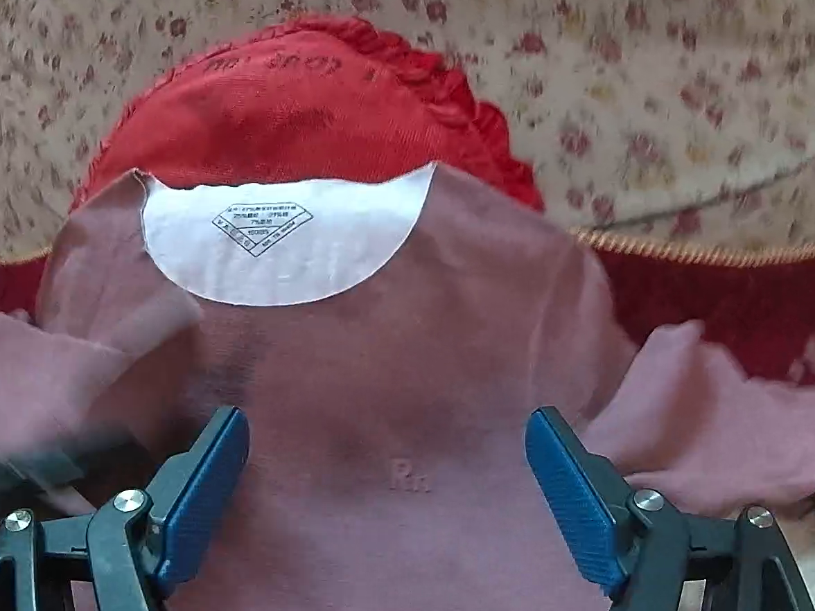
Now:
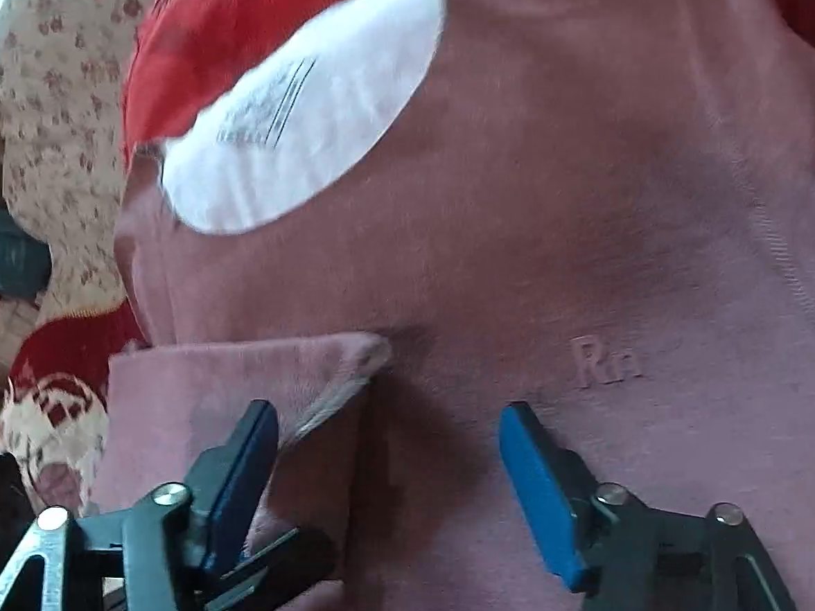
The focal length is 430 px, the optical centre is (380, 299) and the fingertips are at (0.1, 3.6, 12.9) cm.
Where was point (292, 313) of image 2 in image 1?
[213, 374]
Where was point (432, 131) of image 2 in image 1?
[363, 308]
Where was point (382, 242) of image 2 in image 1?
[301, 360]
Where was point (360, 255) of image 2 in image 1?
[282, 360]
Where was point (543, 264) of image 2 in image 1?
[392, 410]
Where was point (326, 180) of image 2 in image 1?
[281, 301]
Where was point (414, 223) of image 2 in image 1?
[325, 358]
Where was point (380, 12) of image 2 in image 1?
[369, 210]
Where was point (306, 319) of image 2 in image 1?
[222, 382]
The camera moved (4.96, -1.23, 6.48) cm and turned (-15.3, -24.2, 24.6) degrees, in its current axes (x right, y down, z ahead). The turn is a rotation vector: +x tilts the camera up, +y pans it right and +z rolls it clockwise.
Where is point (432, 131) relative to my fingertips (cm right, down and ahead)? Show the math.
In image 1: (363, 308)
Lens distortion: small
Corrected for the turn = (363, 308) rotated by (15.3, 24.2, -24.6) degrees = (530, 154)
Disparity in x = 530 - 432 = 98 px
Pixels from centre = 530 - 380 = 150 px
Depth = (focal length * move right - pixels from centre * move ahead) / disparity = (430 * 4.96 - 150 * 6.48) / 98 = (2132.8 - 972) / 98 = 1160.8 / 98 = 11.8 cm
Right of the camera ≈ 1.5 cm
Down from the camera ≈ -4.9 cm
From the fingertips = (right, down, depth) - fingertips = (1.5, -4.9, 11.8) - (0.1, 3.6, 12.9) = (1.4, -8.5, -1.1) cm
If I closed now, would that point be between the fingertips? no
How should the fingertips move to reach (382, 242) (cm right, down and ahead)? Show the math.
In image 1: (301, 360)
Lens distortion: small
Corrected for the turn = (301, 360) rotated by (15.3, 24.2, -24.6) degrees = (489, 234)
Disparity in x = 489 - 382 = 107 px
Pixels from centre = 489 - 380 = 109 px
Depth = (focal length * move right - pixels from centre * move ahead) / disparity = (430 * 4.96 - 109 * 6.48) / 107 = (2132.8 - 706.32) / 107 = 1426.48 / 107 = 13.3 cm
Right of the camera = (x - centre x) * depth / focal length = (382 - 380) * 13.3 / 430 = 0.1 cm
Down from the camera = (y - centre y) * depth / focal length = (242 - 299) * 13.3 / 430 = -1.8 cm
From the fingertips = (right, down, depth) - fingertips = (0.1, -1.8, 13.3) - (0.1, 3.6, 12.9) = (0.0, -5.4, 0.4) cm
If I closed now, would that point be between the fingertips? no
